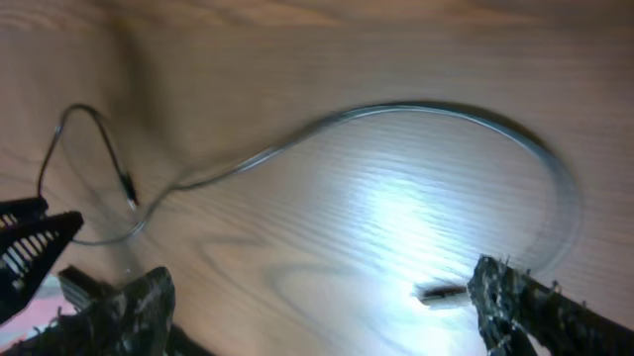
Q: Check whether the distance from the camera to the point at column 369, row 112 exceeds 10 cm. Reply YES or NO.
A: YES
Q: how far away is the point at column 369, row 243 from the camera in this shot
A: 0.239 m or so.
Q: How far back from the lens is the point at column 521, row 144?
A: Its depth is about 0.171 m.
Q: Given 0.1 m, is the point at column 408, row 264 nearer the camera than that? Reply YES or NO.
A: NO
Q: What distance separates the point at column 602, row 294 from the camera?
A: Approximately 0.174 m.
